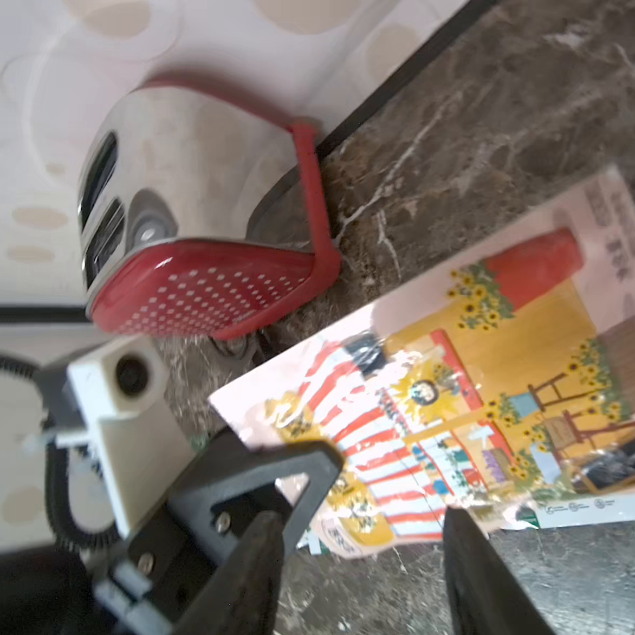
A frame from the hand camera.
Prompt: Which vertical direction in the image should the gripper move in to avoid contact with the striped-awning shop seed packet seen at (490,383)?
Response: down

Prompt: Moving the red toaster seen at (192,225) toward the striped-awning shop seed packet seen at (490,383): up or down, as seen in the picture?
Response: down

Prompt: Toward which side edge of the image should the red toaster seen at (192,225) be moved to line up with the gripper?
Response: right

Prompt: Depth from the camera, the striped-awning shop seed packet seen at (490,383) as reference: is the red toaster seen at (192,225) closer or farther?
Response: farther

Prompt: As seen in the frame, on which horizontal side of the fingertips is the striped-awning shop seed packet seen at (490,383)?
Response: right

